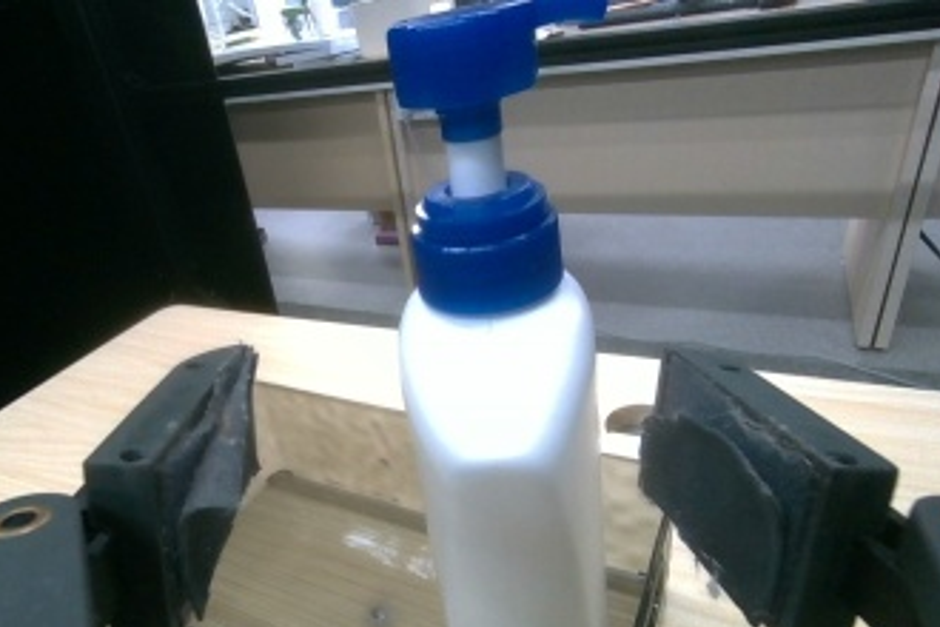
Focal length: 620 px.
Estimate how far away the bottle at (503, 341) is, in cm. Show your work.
Real size ≈ 4.6 cm
Opposite edges: (401, 342), (595, 341)
Size in the image = √((595 - 401)² + (342 - 341)²) = 194 px
Distance from the camera = focal length · real size / size in the image = 620 · 4.6 / 194 = 14.7 cm
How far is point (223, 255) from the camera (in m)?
1.59
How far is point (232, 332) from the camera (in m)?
0.64
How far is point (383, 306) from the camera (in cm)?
206.1
